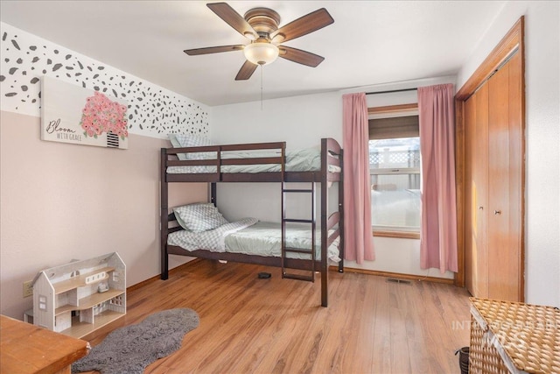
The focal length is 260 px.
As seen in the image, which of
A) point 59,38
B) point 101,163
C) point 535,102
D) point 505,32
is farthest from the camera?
point 101,163

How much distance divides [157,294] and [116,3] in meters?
2.68

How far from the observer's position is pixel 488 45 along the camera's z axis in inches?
82.4

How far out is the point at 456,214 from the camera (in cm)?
298

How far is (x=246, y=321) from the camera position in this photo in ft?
7.61

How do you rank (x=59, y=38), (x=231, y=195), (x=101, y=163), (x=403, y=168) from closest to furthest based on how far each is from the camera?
(x=59, y=38), (x=101, y=163), (x=403, y=168), (x=231, y=195)

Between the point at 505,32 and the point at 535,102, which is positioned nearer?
the point at 535,102

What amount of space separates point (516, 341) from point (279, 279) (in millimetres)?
2711

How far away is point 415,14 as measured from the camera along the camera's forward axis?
6.21 feet

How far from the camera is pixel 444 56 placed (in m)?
2.57

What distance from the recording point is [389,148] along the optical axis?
3.46 meters

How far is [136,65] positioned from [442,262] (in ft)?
13.1

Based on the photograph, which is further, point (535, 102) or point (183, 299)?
point (183, 299)

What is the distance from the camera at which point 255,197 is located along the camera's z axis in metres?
4.04

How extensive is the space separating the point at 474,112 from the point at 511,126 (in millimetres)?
915

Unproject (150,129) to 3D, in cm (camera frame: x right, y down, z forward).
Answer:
(-160, -71, 323)

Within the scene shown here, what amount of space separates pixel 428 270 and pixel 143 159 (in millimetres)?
3691

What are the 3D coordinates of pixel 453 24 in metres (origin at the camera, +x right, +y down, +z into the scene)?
(1.34, -1.26, 2.03)

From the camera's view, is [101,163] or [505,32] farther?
[101,163]

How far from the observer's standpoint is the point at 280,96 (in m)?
3.81

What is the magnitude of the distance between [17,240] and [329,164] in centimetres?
279

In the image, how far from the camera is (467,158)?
2.90 metres

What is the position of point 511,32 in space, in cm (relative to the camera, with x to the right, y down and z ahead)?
(149, -99, 168)
